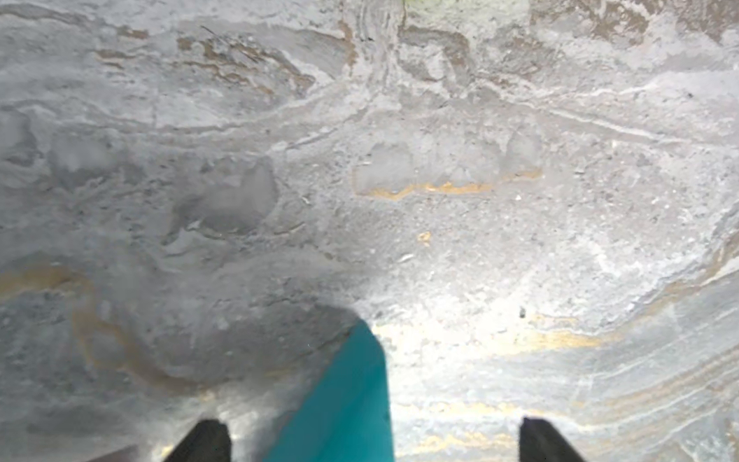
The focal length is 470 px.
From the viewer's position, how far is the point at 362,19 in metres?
0.15

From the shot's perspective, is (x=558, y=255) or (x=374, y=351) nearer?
(x=374, y=351)

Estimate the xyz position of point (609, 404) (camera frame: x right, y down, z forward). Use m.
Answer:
(0.090, 0.060, 0.182)

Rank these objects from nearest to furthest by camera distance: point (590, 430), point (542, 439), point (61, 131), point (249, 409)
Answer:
point (542, 439) < point (61, 131) < point (249, 409) < point (590, 430)

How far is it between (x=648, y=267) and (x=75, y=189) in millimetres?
197

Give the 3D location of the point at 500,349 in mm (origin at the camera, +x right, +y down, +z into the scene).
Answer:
(46, 38, 170)

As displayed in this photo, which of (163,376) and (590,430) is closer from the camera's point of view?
(163,376)

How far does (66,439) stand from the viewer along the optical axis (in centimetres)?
14.0

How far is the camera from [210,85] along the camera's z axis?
0.14 m

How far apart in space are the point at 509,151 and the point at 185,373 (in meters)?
0.12

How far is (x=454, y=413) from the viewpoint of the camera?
16.8 cm

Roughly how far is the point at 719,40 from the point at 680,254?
0.08 metres

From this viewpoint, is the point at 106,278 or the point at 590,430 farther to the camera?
the point at 590,430

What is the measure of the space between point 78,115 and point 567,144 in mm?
159

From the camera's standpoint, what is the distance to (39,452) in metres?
0.14

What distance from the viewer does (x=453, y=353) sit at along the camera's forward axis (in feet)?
0.54

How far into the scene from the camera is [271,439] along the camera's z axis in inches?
6.08

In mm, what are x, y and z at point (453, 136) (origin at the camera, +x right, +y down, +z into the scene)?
(29, -31, 158)

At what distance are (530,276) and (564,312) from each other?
0.063 feet

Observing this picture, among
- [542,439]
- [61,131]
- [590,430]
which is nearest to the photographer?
[542,439]

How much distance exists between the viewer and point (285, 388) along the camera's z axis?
0.15 meters

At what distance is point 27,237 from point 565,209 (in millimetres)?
170

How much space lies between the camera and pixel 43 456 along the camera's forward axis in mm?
140
